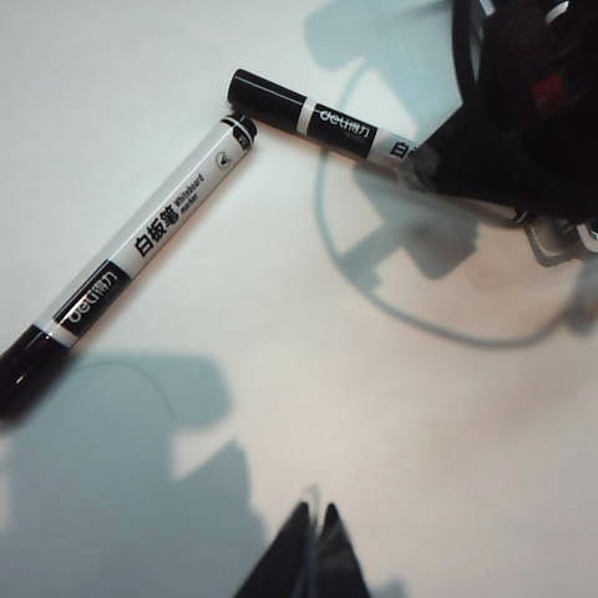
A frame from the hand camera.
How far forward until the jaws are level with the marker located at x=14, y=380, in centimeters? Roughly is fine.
9 cm
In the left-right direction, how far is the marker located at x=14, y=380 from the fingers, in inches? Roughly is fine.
Left by 4 in
